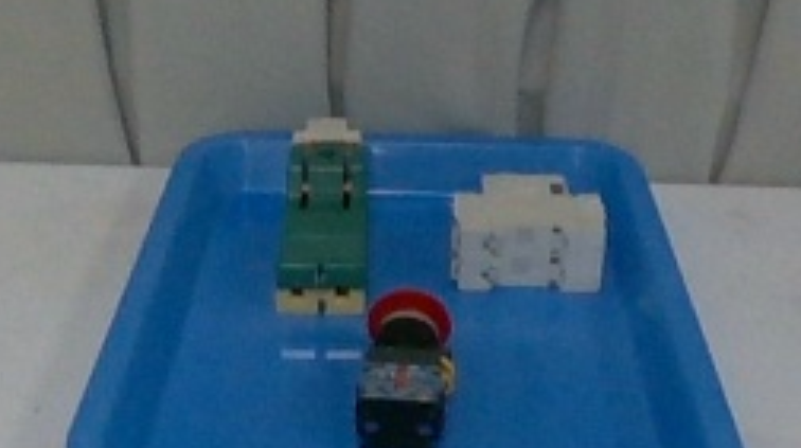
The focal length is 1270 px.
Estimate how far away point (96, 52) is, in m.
0.707
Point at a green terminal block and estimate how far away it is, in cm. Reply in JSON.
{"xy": [319, 278], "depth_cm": 60.9}
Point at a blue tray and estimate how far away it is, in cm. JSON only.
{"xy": [589, 411], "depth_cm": 55.8}
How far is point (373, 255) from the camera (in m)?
0.675
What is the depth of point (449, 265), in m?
0.663
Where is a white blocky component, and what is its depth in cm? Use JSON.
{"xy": [526, 230], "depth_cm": 62.8}
